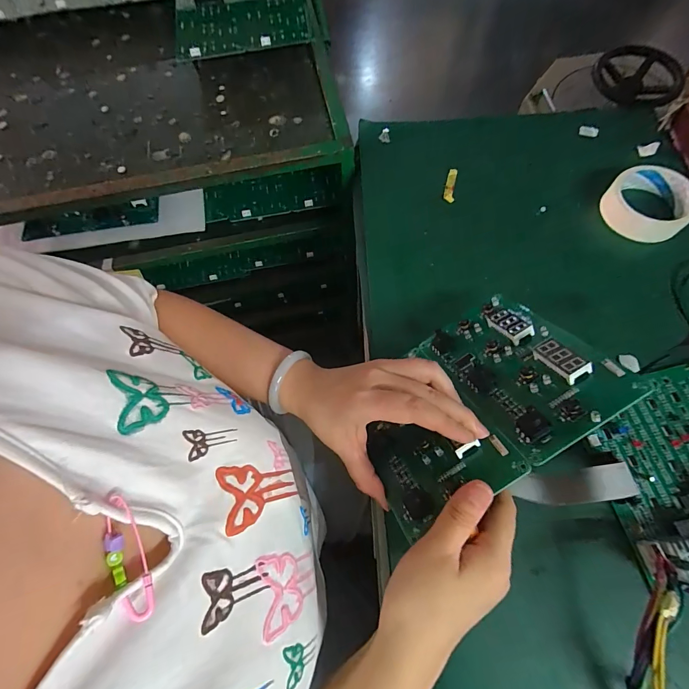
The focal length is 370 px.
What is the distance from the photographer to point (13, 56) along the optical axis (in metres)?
0.584

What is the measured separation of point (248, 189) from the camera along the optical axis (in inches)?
24.41

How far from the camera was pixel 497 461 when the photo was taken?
27.1cm

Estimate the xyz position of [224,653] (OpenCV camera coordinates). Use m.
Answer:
(-0.065, 0.166, 0.199)

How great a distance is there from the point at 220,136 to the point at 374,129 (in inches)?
8.37

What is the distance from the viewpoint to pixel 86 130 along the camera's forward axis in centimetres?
52.5

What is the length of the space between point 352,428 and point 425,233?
28.1 cm

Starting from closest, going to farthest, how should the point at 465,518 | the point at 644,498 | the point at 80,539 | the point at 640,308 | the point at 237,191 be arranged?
the point at 80,539, the point at 465,518, the point at 644,498, the point at 640,308, the point at 237,191

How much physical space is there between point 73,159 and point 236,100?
0.773 feet

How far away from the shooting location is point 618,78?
0.748 meters

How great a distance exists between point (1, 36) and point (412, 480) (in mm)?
910

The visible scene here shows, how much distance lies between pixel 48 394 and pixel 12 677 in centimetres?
11.1

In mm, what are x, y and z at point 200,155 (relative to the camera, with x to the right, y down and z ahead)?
(-193, -253, 497)

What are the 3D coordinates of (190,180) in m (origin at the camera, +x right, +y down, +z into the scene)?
(-0.199, -0.211, 0.477)

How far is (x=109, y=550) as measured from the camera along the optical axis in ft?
0.566

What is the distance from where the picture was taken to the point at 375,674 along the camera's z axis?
0.740 feet

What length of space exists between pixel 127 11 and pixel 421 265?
0.644 metres

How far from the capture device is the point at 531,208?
0.459m

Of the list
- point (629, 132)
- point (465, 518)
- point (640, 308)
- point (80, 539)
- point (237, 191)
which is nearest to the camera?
point (80, 539)

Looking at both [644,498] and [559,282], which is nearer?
[644,498]

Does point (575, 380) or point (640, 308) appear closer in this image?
point (575, 380)

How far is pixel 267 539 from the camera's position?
24.2cm

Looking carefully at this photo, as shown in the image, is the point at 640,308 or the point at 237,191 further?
the point at 237,191
